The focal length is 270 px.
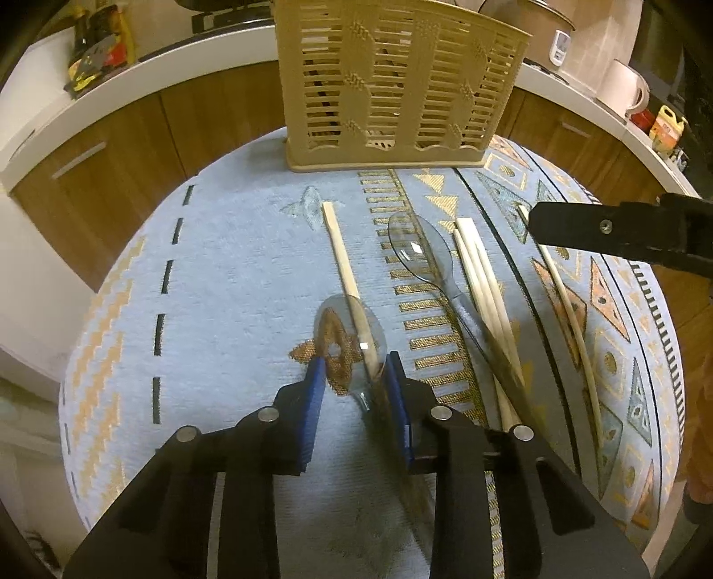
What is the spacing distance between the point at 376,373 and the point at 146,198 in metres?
0.472

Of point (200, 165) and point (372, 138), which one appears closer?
point (372, 138)

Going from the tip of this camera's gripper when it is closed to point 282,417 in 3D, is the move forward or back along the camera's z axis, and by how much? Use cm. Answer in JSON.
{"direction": "back", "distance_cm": 5.2}

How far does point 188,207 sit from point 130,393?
0.146 m

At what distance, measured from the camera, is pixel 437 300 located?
15.2cm

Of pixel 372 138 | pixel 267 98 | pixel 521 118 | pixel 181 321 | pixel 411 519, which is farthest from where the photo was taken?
pixel 521 118

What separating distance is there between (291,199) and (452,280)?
125 millimetres

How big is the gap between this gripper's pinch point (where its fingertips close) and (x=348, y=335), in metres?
0.018

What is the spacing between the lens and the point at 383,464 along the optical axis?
4.33 inches

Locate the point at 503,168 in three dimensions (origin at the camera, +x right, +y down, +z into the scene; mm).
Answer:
(150, -129, 230)

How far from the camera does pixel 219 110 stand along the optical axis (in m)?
0.278

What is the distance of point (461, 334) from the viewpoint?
14.3 cm

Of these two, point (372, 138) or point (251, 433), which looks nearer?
point (251, 433)

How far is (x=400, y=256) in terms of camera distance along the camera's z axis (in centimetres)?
16.6

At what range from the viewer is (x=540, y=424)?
117 mm

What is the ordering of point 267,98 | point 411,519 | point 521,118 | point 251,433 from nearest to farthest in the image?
point 251,433, point 411,519, point 267,98, point 521,118

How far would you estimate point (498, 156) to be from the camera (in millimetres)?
241

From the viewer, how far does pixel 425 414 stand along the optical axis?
79mm

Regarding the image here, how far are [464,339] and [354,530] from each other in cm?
11.5

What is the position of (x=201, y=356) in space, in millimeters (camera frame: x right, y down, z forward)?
(-84, 34, 129)

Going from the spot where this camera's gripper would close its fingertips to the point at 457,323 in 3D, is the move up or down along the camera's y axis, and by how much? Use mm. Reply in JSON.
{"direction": "up", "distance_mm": 19}

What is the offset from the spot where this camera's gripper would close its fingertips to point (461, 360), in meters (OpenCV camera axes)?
(0.056, 0.000, 0.005)

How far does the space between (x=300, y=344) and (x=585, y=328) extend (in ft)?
0.647

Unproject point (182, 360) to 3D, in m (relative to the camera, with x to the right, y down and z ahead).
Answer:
(-0.096, 0.036, 0.127)

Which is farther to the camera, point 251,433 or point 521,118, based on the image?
point 521,118

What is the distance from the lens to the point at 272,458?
6.4 centimetres

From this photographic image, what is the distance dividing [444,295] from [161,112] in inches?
16.36
